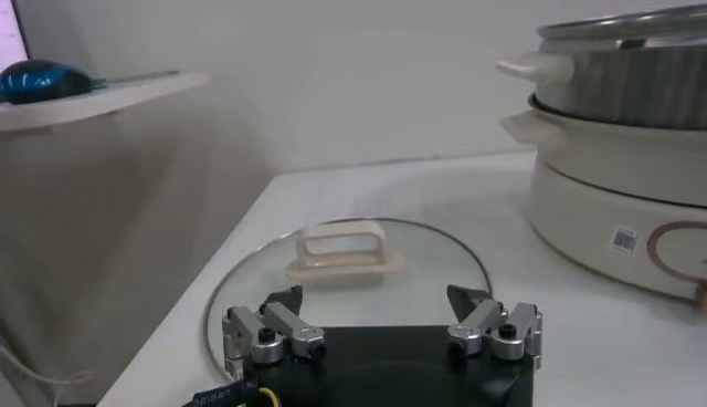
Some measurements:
Operator: Along the viewing direction, how far away is the spot at (144, 341)?
Robot: 37.3 inches, roughly.
Operator: Give me the depth of the spot at (626, 273).
Robot: Around 12.2 inches.
Operator: The spot at (592, 64) and the cover at (348, 277): which is further from the camera?
Robot: The farther one is the cover at (348, 277).
Operator: What distance separates the spot at (476, 69) from the camera?
Robot: Depth: 25.1 inches.
Operator: how far the cover at (348, 277) from the spot at (224, 163)
Robot: Around 18.2 inches.
